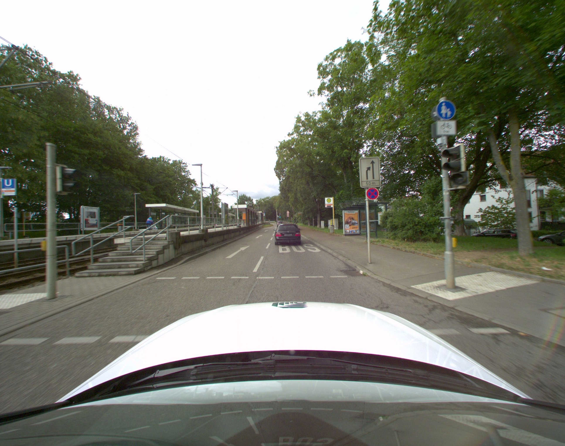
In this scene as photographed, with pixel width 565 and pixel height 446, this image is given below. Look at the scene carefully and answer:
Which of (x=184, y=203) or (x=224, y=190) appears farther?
(x=184, y=203)

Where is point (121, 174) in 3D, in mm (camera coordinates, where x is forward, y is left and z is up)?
(30505, 23773, 6787)

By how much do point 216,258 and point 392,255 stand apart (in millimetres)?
7307

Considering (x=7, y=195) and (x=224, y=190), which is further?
(x=224, y=190)

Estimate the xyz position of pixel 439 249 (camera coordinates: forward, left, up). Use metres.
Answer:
(8.66, -6.26, -1.12)

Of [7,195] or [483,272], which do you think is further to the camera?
[7,195]

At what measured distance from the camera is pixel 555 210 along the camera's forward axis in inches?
245

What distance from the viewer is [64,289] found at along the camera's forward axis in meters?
4.72

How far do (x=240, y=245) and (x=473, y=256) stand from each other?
473 inches

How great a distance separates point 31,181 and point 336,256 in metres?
30.9

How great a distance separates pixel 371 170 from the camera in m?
14.1

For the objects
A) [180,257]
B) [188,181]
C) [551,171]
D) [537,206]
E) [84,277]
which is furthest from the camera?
[188,181]

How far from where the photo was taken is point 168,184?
42998mm

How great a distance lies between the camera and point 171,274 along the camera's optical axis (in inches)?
254

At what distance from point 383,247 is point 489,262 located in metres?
4.39

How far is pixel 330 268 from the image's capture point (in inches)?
283

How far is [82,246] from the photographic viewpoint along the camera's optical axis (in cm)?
1478

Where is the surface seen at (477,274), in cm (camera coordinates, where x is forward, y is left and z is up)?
(536, -486, -131)

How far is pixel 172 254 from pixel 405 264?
8550 mm

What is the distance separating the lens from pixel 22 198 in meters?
20.0

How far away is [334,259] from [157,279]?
624 centimetres

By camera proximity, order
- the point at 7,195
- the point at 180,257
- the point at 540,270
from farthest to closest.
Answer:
the point at 7,195 → the point at 180,257 → the point at 540,270

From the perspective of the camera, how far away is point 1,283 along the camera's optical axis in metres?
6.44
